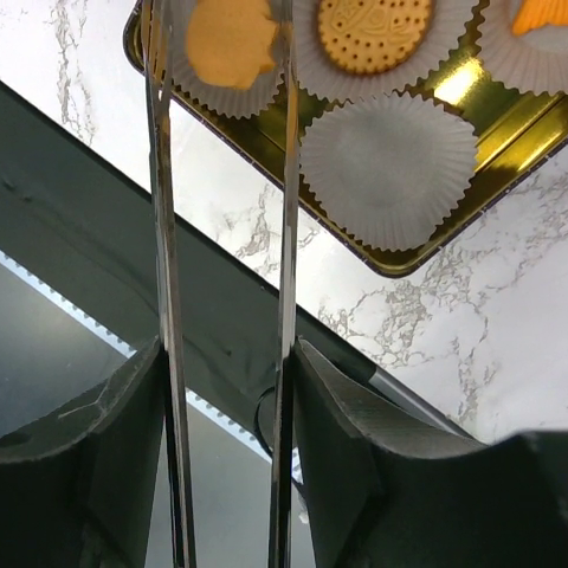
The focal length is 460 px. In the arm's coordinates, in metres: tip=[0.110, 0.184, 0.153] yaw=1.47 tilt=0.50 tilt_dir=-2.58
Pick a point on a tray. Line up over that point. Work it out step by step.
Tray: pixel (521, 129)
Going straight down, the gripper lands at: (307, 211)
Error right in the picture ~ 0.093 m
Error up in the picture ~ 0.057 m
Picture right, in the arm's axes = (cos(yaw), sin(yaw)) = (cos(1.47), sin(1.47)) = (0.101, 0.995)
Picture up, in the arm's axes = (-sin(yaw), cos(yaw)) = (-0.995, 0.101)
Move = error right * picture right + error up * picture up = 0.093 * (0.101, 0.995) + 0.057 * (-0.995, 0.101) = (-0.047, 0.098) m
New position = tip + move = (0.110, 0.184) + (-0.047, 0.098) = (0.063, 0.282) m
Length of the move = sqrt((-0.047)**2 + 0.098**2) = 0.109 m
Lined up to begin with (within 0.02 m)? 0.109 >= 0.02, so no
